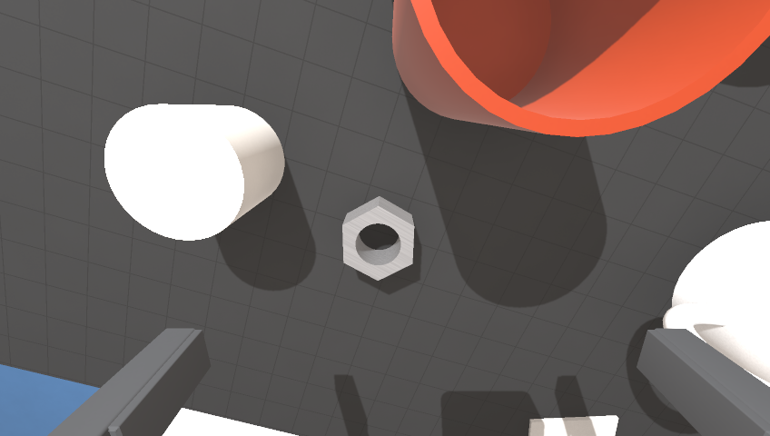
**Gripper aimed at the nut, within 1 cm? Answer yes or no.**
no

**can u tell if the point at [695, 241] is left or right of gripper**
right

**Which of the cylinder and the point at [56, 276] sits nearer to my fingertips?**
the cylinder

